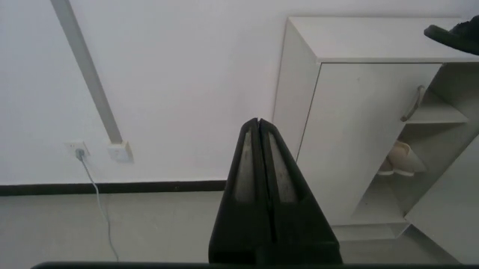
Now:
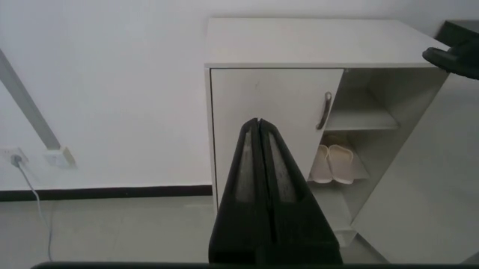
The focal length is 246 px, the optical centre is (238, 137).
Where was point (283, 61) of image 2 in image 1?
[388, 57]
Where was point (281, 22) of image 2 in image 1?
[359, 20]
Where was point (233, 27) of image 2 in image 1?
[318, 25]
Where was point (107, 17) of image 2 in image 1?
[190, 17]
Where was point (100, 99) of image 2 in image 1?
[169, 95]
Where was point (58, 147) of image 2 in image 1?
[120, 142]
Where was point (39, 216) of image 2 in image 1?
[96, 208]
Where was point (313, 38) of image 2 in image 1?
[401, 35]
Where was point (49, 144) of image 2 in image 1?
[113, 138]
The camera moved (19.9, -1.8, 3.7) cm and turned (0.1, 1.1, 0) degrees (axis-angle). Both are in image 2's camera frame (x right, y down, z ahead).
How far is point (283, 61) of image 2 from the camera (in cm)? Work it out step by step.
In image 1: (388, 57)
Lens distortion: small
Without the rotation = (388, 57) rotated by (-0.1, -1.1, 0) degrees = (382, 58)
Shift in x = 382 - 283 = 99 px
Pixels from centre = 382 - 238 = 144 px
Depth = (focal length * move right - pixels from centre * move ahead) / shift = (246 * 19.9 - 144 * 3.7) / 99 = (4895.4 - 532.8) / 99 = 4362.6 / 99 = 44.1 cm
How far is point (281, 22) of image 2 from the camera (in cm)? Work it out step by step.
In image 1: (359, 20)
Lens distortion: small
Without the rotation = (359, 20) rotated by (-0.1, -1.1, 0) degrees = (353, 22)
Shift in x = 353 - 281 = 72 px
Pixels from centre = 353 - 238 = 115 px
Depth = (focal length * move right - pixels from centre * move ahead) / shift = (246 * 19.9 - 115 * 3.7) / 72 = (4895.4 - 425.5) / 72 = 4469.9 / 72 = 62.1 cm
